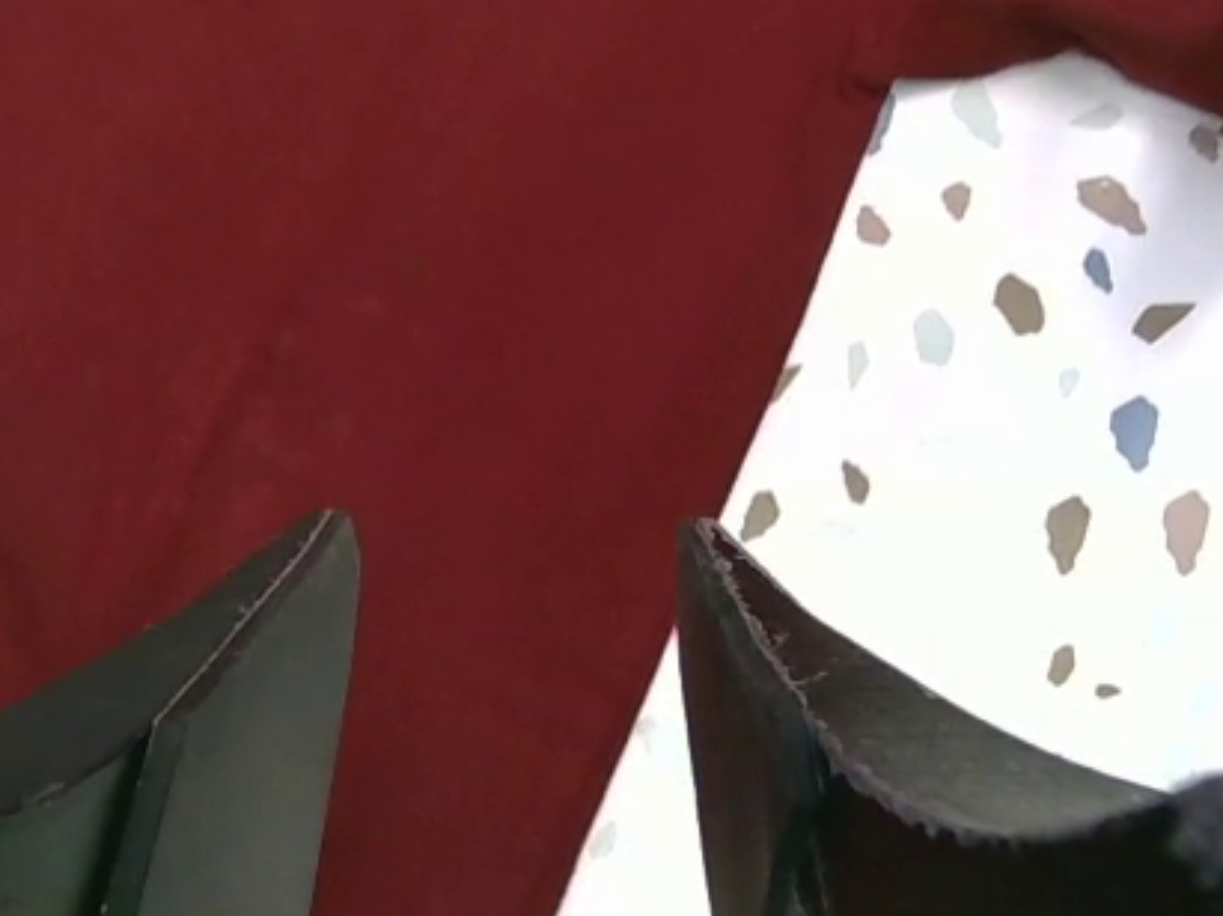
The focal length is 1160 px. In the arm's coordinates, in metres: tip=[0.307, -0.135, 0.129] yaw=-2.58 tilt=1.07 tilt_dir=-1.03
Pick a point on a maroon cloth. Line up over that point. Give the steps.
Maroon cloth: pixel (221, 78)
Spot straight below the gripper: (506, 575)
Gap right in the picture ≈ -0.072 m
Gap up in the picture ≈ 0.120 m
Picture right, in the arm's axes = (cos(yaw), sin(yaw)) = (cos(-2.58), sin(-2.58)) = (-0.846, -0.533)
Picture up, in the arm's axes = (-sin(yaw), cos(yaw)) = (0.533, -0.846)
Move = gap right × picture right + gap up × picture up = -0.072 × (-0.846, -0.533) + 0.120 × (0.533, -0.846) = (0.125, -0.063) m
New position = tip + move = (0.307, -0.135) + (0.125, -0.063) = (0.432, -0.198) m
Length of the move = √(0.125² + (-0.063)²) = 0.140 m
Lined up already (within 0.02 m)? 0.140 ≥ 0.02, so no
